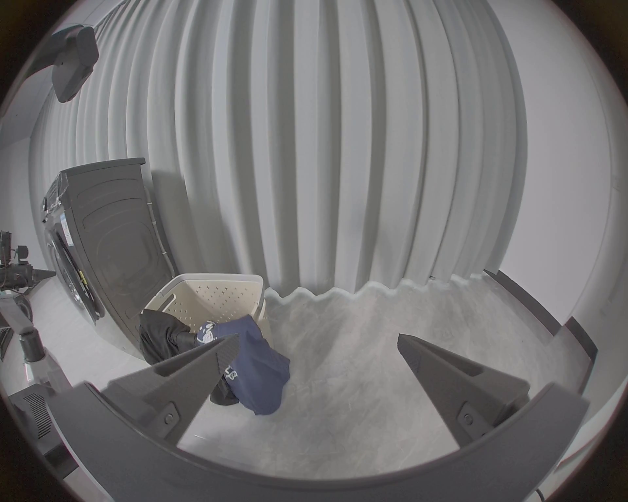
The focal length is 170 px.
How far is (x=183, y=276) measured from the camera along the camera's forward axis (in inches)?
21.54

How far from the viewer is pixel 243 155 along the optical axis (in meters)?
0.650

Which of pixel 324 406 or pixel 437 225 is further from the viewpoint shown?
pixel 437 225

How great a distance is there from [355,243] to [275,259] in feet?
1.316

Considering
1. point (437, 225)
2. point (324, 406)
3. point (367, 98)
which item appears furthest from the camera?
point (437, 225)

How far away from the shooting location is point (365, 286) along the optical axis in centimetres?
100.4

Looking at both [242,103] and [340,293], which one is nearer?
[242,103]

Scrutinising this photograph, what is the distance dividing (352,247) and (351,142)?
49.6cm

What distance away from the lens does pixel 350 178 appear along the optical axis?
28.39 inches

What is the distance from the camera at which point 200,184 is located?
68.2 cm

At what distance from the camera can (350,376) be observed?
543mm

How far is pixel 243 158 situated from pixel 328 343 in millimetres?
887

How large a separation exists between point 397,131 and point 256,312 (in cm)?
91.2

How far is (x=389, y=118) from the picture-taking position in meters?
0.623

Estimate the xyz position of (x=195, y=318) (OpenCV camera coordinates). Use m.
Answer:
(-0.497, 0.284, 0.594)

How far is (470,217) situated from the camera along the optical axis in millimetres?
750

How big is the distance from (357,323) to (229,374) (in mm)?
607

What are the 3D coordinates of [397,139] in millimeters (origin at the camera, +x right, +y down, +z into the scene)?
(381, -510, 647)

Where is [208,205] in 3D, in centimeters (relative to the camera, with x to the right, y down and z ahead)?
(-52.4, -22.4, 74.5)

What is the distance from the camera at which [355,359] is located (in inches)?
23.76

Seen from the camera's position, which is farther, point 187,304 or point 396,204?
point 396,204

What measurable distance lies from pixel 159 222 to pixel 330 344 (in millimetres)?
1023

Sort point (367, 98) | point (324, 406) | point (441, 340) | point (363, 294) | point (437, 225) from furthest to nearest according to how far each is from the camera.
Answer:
point (363, 294) > point (437, 225) > point (441, 340) > point (367, 98) > point (324, 406)
